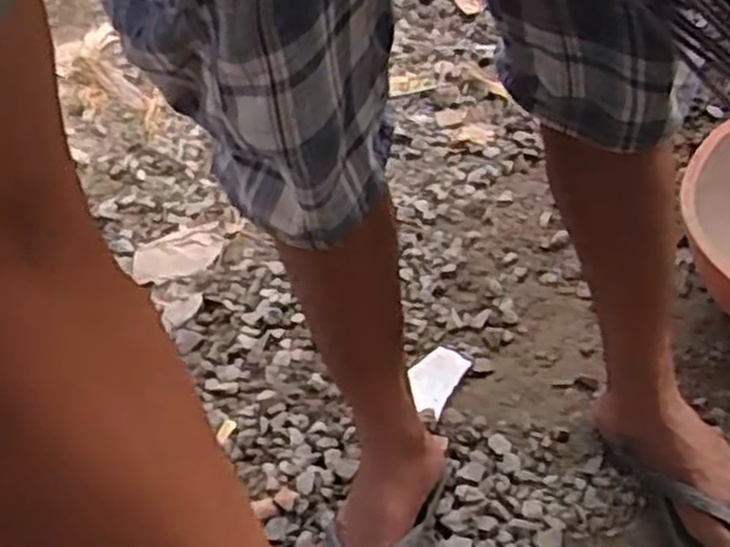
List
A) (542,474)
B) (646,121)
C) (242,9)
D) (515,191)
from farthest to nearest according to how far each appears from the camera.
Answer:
1. (515,191)
2. (542,474)
3. (646,121)
4. (242,9)

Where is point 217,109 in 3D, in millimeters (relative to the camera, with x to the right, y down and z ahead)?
(-101, -115, 607)

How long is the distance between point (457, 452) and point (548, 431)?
0.337ft

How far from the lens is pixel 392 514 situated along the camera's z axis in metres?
0.785

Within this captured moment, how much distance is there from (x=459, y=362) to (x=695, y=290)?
0.299 meters

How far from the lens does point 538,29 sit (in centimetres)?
62.5

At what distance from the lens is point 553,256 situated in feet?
3.655

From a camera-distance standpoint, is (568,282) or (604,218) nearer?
(604,218)

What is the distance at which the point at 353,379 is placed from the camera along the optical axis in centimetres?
75.4

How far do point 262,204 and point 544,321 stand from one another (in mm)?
493

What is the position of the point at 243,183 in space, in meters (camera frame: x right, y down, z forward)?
(-0.091, -0.070, 0.671)

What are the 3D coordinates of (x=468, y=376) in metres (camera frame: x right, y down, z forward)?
(0.126, 0.122, 1.004)

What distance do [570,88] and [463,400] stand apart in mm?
439

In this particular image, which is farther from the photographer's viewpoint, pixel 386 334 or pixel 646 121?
pixel 386 334

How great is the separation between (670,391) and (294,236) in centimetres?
40.1

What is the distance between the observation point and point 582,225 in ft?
2.428

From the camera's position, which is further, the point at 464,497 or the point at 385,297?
the point at 464,497

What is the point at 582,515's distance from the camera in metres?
0.823

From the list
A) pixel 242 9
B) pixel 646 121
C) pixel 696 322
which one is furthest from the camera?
pixel 696 322

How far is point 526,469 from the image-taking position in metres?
0.882

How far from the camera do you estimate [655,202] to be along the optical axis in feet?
2.369

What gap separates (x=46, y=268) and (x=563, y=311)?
2.830ft

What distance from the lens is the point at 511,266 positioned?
111.7 centimetres
